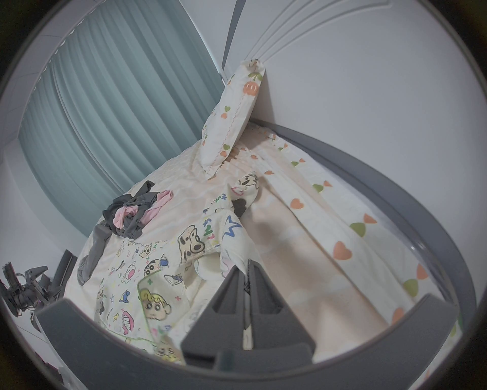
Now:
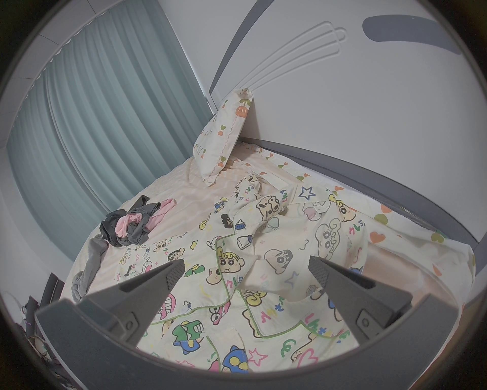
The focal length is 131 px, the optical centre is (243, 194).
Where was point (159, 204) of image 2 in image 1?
[157, 195]
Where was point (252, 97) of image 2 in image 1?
[264, 69]
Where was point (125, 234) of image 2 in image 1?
[122, 226]
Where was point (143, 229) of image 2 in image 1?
[137, 224]
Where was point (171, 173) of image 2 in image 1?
[179, 157]
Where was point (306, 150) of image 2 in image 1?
[332, 146]
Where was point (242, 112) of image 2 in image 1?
[252, 89]
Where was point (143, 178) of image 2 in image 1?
[154, 159]
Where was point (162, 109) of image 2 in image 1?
[173, 88]
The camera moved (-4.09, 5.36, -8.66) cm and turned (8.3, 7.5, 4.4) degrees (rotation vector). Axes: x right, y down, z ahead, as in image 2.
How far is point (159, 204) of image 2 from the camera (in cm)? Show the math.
In image 1: (157, 195)
Lens distortion: too large to triangulate
Depth by eye ≈ 53.4 cm
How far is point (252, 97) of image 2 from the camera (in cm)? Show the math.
In image 1: (264, 69)
Lens distortion: too large to triangulate
Depth by eye ≈ 42.4 cm
